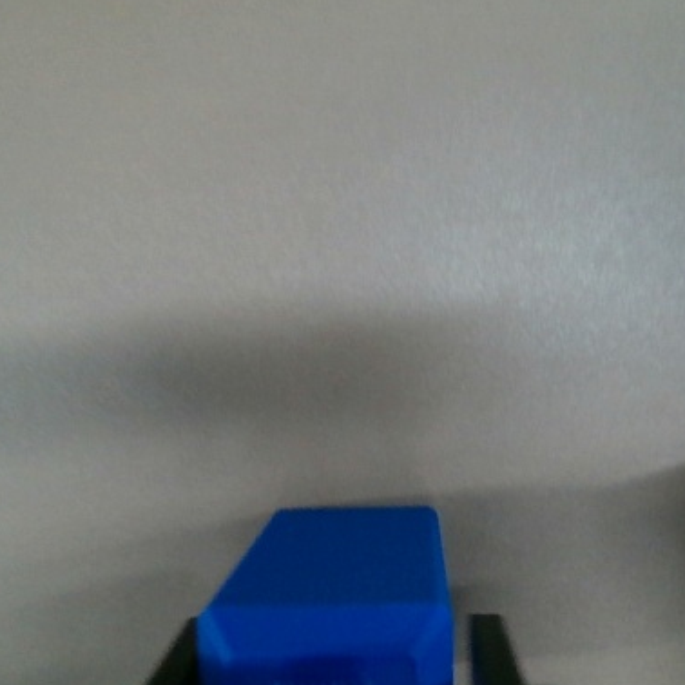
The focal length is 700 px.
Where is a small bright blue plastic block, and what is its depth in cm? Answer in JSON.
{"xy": [327, 633], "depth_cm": 12.2}
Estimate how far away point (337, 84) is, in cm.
18.3
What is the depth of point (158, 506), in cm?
19.2
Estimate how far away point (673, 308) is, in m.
0.185
